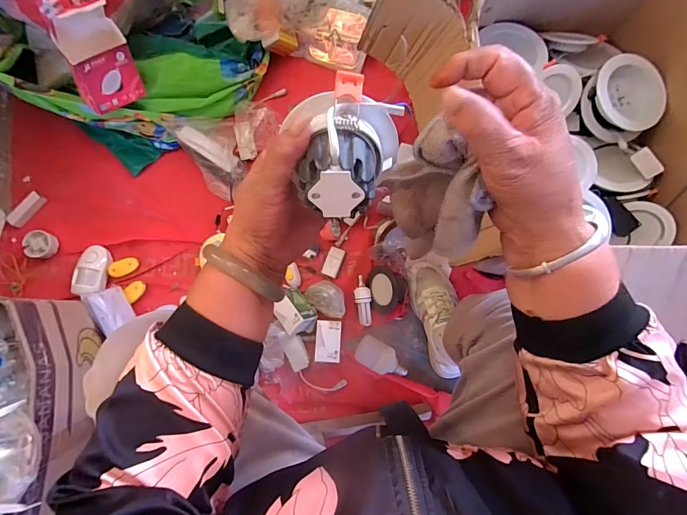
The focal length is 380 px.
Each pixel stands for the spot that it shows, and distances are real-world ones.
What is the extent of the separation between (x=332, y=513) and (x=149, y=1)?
1.000 metres

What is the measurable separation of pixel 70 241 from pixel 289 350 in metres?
0.533

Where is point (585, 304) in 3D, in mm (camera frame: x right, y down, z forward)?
(158, 31, 250)

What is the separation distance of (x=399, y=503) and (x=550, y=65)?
0.747 m

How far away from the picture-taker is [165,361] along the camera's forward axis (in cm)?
26.6

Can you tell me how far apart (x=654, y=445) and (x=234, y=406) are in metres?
0.292

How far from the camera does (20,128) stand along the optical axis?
0.825m

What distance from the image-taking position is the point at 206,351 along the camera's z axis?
0.272 meters

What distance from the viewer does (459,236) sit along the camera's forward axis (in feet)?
0.891

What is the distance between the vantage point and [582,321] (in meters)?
0.255

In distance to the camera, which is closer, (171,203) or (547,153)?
(547,153)

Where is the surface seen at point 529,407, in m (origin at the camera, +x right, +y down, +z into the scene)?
(0.151, 0.123, 0.308)

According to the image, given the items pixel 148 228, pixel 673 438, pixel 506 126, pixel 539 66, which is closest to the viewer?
pixel 506 126

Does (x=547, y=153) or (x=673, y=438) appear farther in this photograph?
(x=673, y=438)

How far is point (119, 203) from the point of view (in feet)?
2.646

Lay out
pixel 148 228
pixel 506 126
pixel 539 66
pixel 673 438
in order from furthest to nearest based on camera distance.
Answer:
1. pixel 148 228
2. pixel 539 66
3. pixel 673 438
4. pixel 506 126

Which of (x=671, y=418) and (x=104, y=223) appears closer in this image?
(x=671, y=418)

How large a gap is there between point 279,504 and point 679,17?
0.930m

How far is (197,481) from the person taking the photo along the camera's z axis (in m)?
0.260

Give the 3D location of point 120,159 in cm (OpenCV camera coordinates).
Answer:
(-49.0, -21.5, 81.1)

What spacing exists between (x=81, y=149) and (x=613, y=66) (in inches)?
41.58

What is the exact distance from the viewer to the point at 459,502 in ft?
0.732

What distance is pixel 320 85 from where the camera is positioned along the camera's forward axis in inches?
32.73
